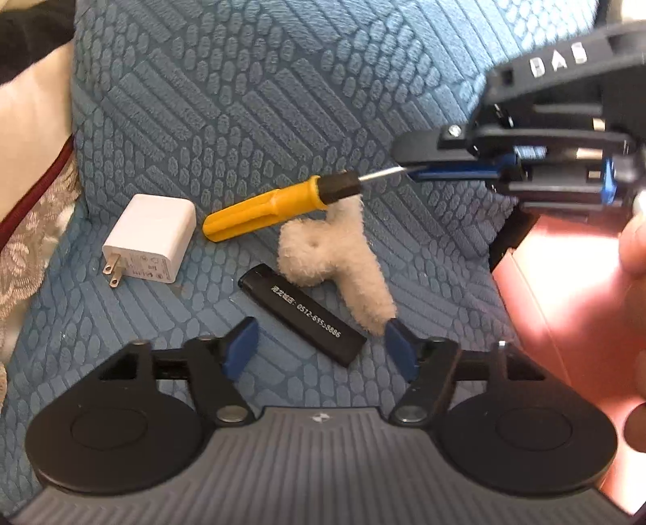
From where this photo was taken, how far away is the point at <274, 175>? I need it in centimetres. The camera is 20.2 centimetres from the point at <274, 175>.
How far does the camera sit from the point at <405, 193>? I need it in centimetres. The depth is 21.6 centimetres.
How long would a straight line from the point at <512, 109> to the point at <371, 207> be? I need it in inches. Somewhere around 6.0 inches.
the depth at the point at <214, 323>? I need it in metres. I'd say 0.163 metres.
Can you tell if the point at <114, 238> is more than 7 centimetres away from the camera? Yep
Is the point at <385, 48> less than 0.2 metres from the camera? Yep
